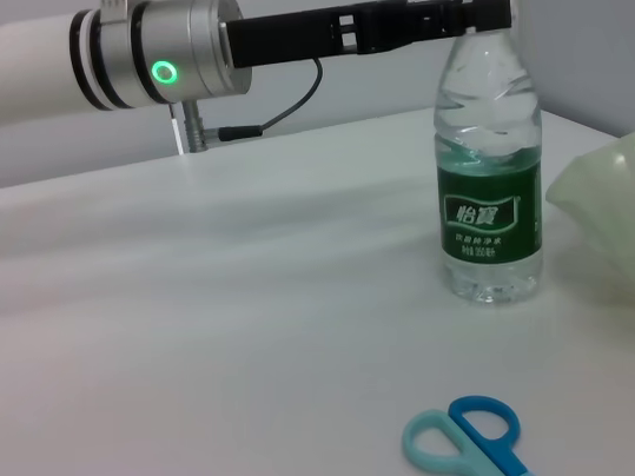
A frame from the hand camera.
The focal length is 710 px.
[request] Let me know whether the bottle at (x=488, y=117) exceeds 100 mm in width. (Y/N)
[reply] N
